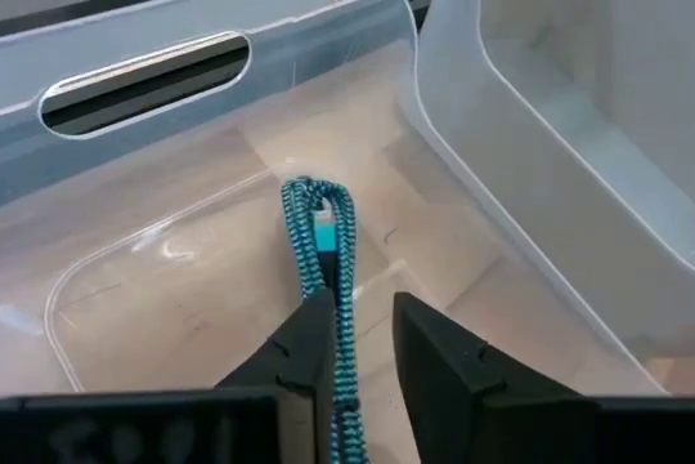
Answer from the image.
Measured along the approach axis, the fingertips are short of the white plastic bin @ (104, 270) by two centimetres.
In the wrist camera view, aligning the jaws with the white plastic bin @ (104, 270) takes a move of eight centimetres left and zero centimetres up.
